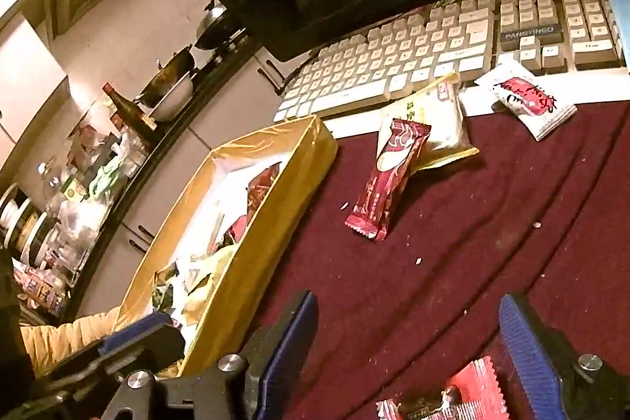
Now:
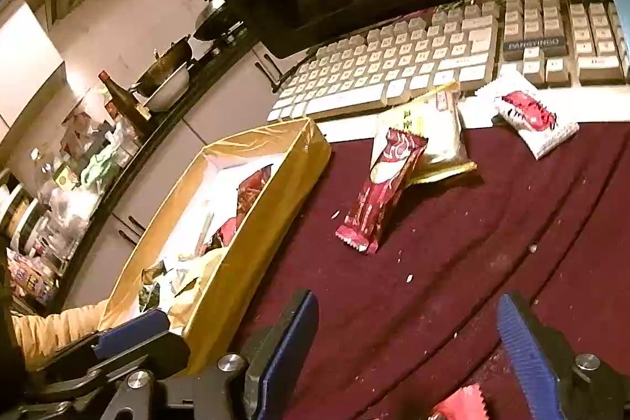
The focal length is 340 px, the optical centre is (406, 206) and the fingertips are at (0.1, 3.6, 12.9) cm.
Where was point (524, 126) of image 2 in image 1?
[523, 110]
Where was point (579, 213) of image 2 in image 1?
[580, 190]
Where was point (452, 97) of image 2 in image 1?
[452, 88]
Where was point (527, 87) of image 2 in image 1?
[525, 74]
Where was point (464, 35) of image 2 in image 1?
[462, 28]
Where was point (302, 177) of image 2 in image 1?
[310, 172]
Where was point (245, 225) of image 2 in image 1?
[255, 221]
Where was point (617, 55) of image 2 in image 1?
[610, 38]
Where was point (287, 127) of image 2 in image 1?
[294, 126]
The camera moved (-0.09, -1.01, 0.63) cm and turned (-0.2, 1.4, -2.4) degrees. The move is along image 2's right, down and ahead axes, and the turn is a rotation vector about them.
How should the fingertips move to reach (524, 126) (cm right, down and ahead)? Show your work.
Same point in image 1: (523, 110)
Lens distortion: too large to triangulate
Depth by eye: about 21.6 cm
Right of the camera: about 8.0 cm
Down from the camera: about -5.4 cm
From the fingertips = (right, down, depth) - fingertips = (8.0, -5.4, 21.6) - (0.1, 3.6, 12.9) = (7.9, -9.0, 8.7) cm
Between the fingers? no
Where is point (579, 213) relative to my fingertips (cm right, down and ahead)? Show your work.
Same point in image 1: (580, 190)
Lens distortion: too large to triangulate
Depth by eye: about 17.0 cm
Right of the camera: about 9.5 cm
Down from the camera: about 0.4 cm
From the fingertips = (right, down, depth) - fingertips = (9.5, 0.4, 17.0) - (0.1, 3.6, 12.9) = (9.4, -3.2, 4.1) cm
Between the fingers? no
